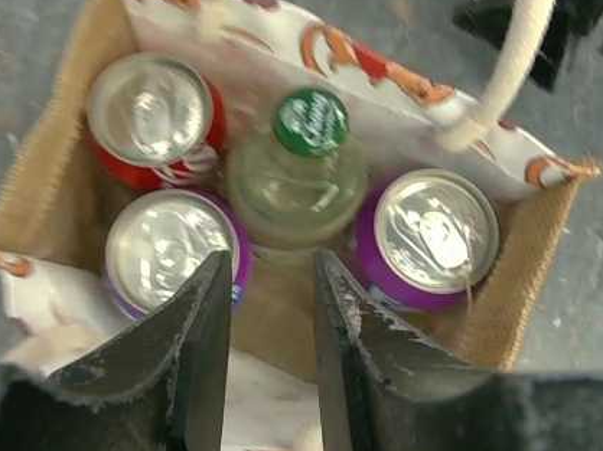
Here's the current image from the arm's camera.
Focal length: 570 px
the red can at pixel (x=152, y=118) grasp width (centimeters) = 6
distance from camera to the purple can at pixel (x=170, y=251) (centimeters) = 24
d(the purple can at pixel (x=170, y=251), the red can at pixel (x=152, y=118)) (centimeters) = 6
